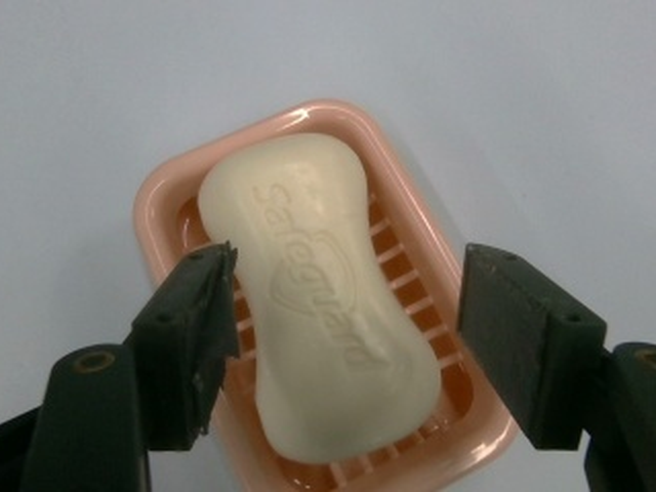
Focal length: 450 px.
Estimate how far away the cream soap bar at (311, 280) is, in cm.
12.3
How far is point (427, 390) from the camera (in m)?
0.114
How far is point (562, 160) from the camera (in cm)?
17.8
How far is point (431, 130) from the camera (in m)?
0.179
